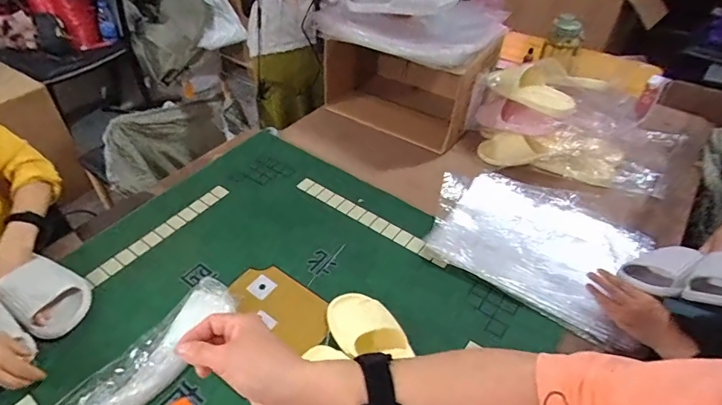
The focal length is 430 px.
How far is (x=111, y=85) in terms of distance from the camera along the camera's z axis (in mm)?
2464

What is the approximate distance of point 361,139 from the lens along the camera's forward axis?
1.291 metres

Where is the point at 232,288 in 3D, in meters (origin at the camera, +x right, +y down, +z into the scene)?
(-0.246, 0.164, 0.827)

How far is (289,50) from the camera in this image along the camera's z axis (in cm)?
132.2

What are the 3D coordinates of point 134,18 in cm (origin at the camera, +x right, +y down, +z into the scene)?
(-119.1, -97.0, 221.7)

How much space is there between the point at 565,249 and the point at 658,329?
23.0cm

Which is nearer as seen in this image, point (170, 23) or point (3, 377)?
point (3, 377)

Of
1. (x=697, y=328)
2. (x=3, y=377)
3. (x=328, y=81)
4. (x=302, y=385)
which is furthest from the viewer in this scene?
(x=328, y=81)

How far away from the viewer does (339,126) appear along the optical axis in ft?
4.233

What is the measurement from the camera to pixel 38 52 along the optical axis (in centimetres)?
206.6

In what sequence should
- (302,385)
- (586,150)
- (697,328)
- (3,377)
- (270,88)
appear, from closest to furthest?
(302,385), (3,377), (697,328), (586,150), (270,88)

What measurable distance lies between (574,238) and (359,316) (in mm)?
496

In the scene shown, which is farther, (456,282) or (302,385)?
(456,282)

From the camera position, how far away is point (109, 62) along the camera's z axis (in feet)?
7.496

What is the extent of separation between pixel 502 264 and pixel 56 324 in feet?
2.732

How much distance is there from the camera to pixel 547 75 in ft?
3.464

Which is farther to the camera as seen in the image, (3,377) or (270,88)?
(270,88)

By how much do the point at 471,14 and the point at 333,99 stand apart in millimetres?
452

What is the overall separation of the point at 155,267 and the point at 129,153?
0.450 metres

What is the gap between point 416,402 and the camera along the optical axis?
0.334 metres

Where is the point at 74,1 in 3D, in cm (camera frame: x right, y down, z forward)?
(-138.6, -97.1, 202.7)

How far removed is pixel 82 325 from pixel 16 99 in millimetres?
1470

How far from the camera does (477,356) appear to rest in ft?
1.156
